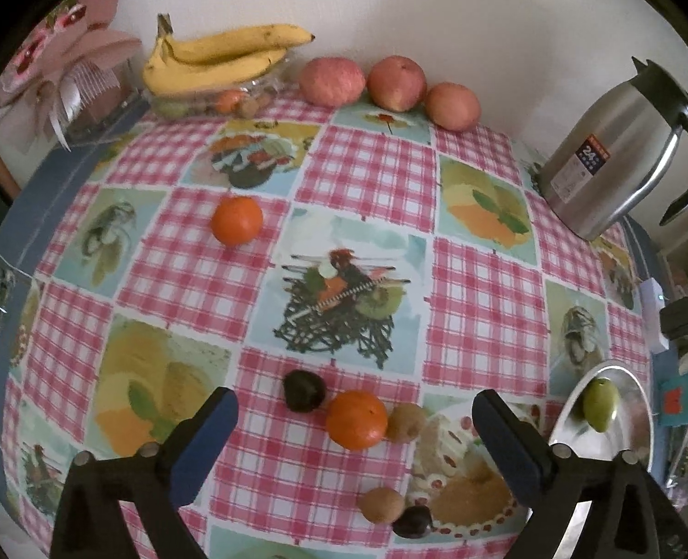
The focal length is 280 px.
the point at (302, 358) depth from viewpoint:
17.3 cm
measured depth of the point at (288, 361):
17.1 cm
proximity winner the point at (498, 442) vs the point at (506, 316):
the point at (498, 442)
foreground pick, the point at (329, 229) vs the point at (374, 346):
the point at (374, 346)
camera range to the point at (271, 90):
26.1 cm
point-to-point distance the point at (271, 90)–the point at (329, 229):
19.6 cm
